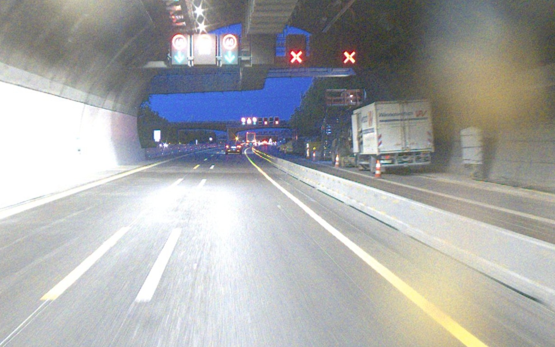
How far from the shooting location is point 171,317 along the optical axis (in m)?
6.89

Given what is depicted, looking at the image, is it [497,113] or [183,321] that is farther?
[497,113]

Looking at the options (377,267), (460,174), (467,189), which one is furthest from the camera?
(460,174)

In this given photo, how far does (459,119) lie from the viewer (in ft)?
116

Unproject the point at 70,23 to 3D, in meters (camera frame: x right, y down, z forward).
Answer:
(-6.58, -4.51, 24.32)

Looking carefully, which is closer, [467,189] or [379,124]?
[467,189]

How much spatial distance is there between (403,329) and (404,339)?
11.1 inches

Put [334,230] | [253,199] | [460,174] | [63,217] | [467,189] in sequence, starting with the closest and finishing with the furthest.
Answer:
[334,230] → [63,217] → [253,199] → [467,189] → [460,174]

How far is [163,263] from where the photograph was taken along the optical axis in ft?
32.1

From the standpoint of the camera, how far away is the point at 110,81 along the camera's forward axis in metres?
37.1

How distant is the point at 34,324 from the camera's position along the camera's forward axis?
256 inches

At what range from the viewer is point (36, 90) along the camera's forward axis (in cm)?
2504

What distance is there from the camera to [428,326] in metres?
6.78

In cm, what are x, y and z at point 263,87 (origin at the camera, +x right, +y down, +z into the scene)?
(-107, -600, 5722)

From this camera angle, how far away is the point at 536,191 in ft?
77.9

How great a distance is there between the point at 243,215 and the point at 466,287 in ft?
26.9

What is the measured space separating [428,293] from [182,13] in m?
29.6

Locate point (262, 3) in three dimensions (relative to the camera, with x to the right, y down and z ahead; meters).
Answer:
(-0.55, -5.97, 28.49)

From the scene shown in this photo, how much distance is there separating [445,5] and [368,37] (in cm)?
1192

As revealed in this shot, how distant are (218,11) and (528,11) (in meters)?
19.5

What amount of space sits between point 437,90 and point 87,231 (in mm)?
26586

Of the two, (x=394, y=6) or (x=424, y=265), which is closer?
(x=424, y=265)

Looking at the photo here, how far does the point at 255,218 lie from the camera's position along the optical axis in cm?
1569
